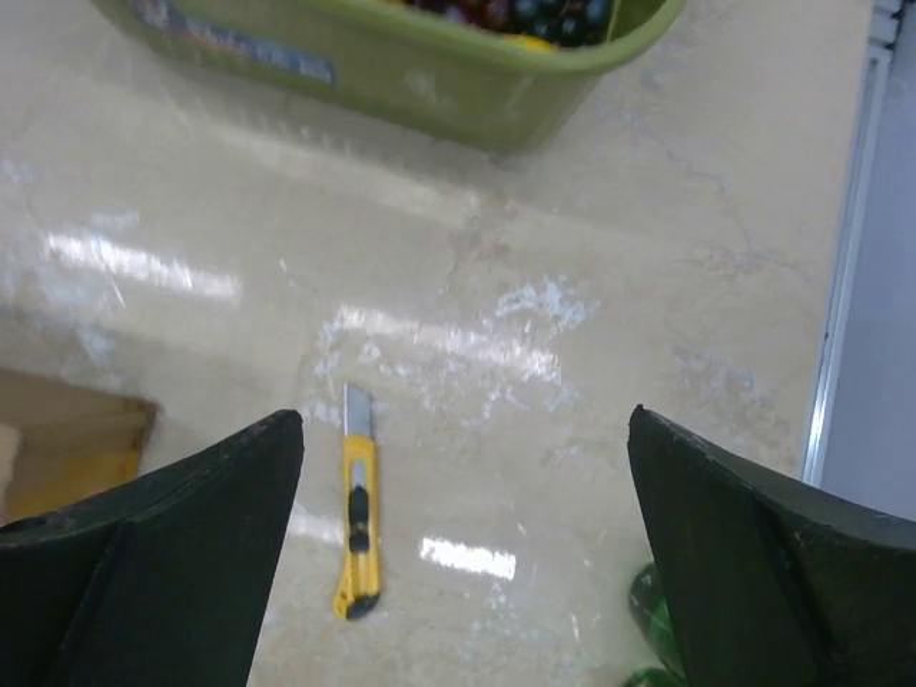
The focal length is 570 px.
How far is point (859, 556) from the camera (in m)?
0.061
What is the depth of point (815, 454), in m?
0.457
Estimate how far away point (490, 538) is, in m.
0.414
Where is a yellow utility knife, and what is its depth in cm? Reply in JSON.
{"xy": [361, 576], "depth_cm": 39.2}
